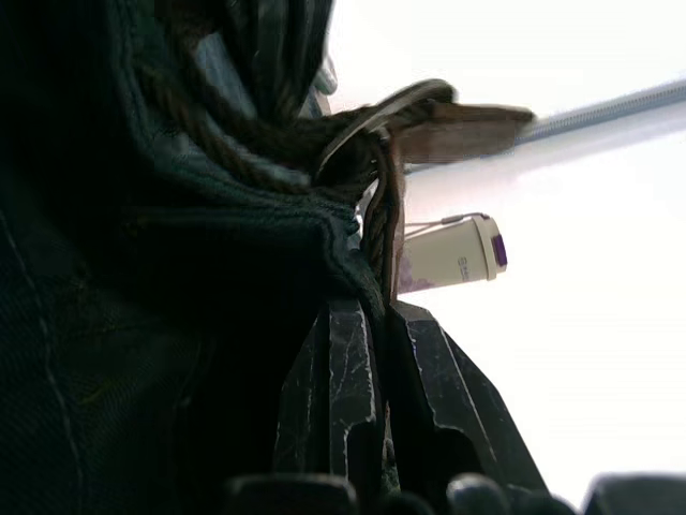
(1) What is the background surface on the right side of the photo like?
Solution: It is a bright, plain white surface.
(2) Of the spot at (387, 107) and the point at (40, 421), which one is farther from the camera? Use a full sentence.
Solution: Of the point at (40, 421) and the spot at (387, 107), the camera is farther from the spot at (387, 107).
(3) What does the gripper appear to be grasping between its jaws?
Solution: The edge of dark fabric
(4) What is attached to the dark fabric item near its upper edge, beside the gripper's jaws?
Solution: A brown braided cord
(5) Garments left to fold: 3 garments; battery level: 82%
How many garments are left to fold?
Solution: There are 3 garments left to fold.
